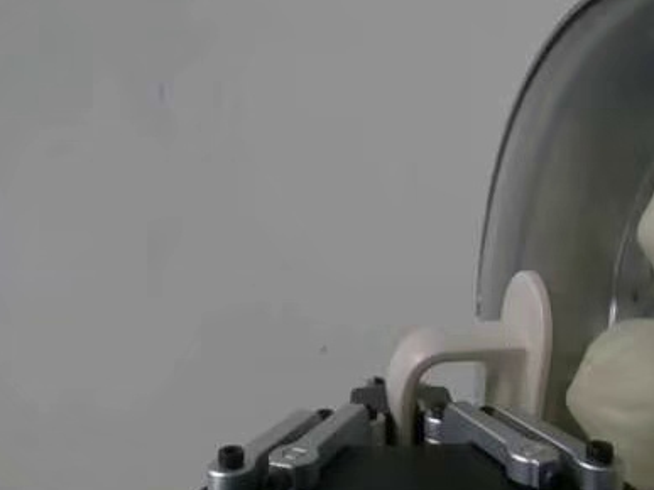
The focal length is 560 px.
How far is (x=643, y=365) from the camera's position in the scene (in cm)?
22.7

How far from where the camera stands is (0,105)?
500 mm

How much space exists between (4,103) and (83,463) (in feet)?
1.099

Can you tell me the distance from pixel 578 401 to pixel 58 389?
18.44 inches

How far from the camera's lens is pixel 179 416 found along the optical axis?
52.6 cm

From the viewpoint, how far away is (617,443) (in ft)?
0.742

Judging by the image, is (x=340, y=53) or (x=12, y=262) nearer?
(x=340, y=53)

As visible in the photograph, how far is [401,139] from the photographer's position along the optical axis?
1.583 ft

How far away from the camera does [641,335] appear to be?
235mm

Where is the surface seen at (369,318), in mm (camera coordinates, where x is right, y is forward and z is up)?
(39, 505, -67)

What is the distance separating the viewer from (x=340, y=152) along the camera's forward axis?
487 mm

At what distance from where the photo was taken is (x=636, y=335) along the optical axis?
23.7 centimetres

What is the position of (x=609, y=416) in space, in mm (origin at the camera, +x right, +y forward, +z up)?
(123, 229, -74)

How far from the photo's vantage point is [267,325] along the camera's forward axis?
0.510 meters

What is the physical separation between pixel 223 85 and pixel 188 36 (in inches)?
1.93

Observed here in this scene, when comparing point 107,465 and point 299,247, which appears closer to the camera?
point 299,247

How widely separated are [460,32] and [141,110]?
28.1cm

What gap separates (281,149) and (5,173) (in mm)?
243

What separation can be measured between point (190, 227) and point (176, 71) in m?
0.133

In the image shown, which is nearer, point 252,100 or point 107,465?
point 252,100

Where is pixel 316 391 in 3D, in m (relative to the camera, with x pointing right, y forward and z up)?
(-0.009, 0.517, -0.136)
